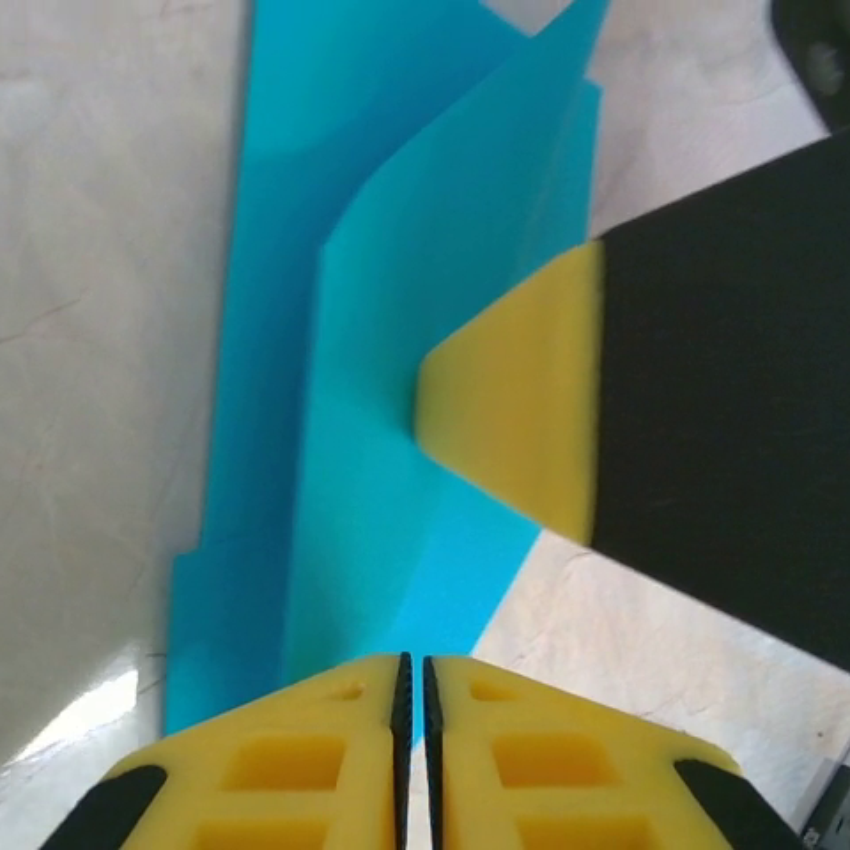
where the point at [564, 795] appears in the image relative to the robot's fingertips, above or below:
Below.
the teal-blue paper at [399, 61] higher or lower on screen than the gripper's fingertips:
Higher.
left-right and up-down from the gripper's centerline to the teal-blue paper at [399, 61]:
Left 0.003 m, then up 0.077 m.
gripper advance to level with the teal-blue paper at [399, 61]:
0.069 m.
